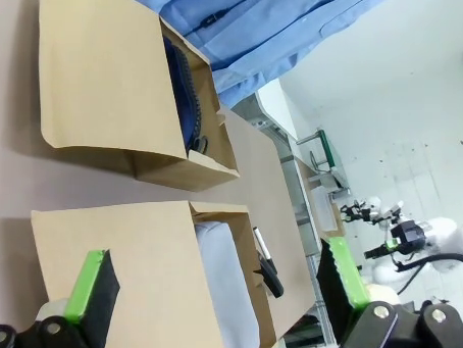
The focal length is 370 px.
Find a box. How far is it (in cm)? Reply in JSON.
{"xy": [106, 94], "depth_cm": 39.5}
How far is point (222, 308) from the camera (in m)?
0.44
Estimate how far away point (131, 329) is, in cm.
30.2
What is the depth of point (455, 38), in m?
2.77
